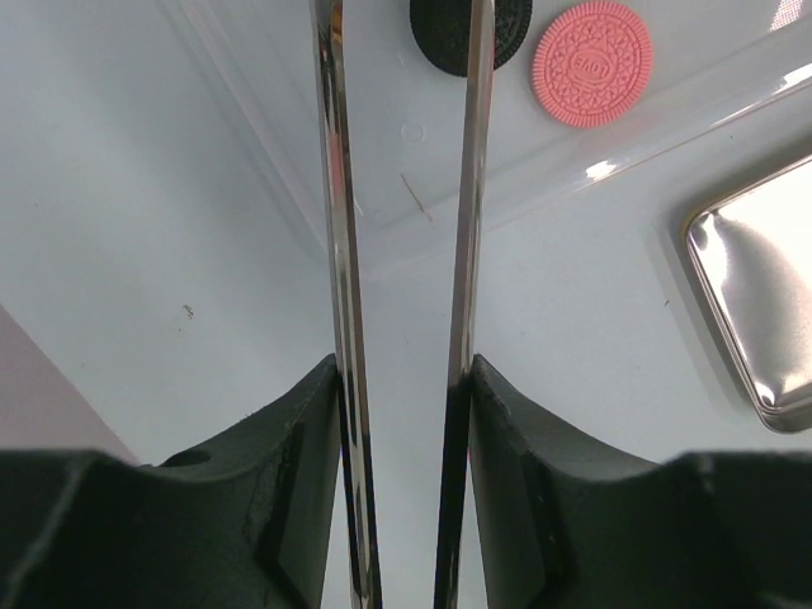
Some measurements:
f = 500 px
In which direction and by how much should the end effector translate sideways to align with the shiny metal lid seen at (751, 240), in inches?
right: 5.8 in
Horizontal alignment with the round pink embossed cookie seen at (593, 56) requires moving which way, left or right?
right
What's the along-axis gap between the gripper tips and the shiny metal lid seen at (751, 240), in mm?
73 mm
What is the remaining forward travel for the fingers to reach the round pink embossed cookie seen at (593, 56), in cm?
11.0 cm
